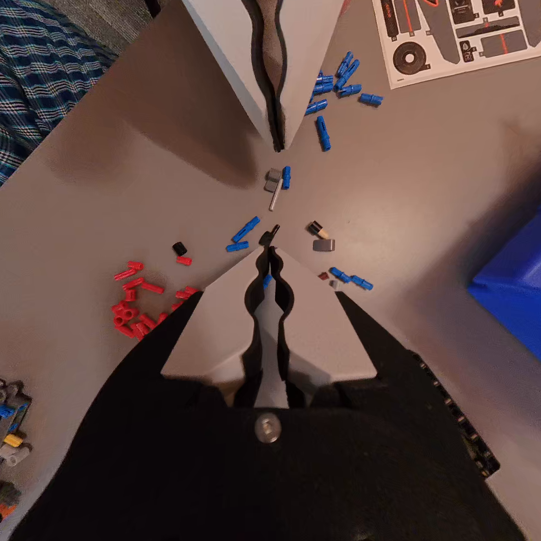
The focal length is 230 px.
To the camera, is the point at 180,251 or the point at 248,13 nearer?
the point at 248,13

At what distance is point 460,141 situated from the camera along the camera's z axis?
0.170 meters

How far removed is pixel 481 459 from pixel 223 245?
0.247 metres

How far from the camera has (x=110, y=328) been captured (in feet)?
0.553

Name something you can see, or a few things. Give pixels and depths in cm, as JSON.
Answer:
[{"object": "black pin", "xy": [268, 235], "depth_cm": 16.7}, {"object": "gray rod", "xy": [275, 197], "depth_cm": 16.7}]

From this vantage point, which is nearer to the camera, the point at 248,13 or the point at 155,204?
the point at 248,13

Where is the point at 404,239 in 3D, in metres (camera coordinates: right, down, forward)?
(0.100, -0.023, 0.170)

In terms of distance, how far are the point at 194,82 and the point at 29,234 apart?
166mm

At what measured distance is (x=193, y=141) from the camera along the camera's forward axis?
0.553ft

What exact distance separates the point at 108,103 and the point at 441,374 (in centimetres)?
32.0

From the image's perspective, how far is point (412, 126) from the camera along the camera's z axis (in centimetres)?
17.0

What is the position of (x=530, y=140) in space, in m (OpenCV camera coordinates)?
(0.194, -0.097, 0.170)

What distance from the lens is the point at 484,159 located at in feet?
0.558

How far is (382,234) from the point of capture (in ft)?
0.559

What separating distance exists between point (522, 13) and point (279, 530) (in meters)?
0.326

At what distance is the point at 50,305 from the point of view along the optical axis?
16.8cm

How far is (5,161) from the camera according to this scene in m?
0.195
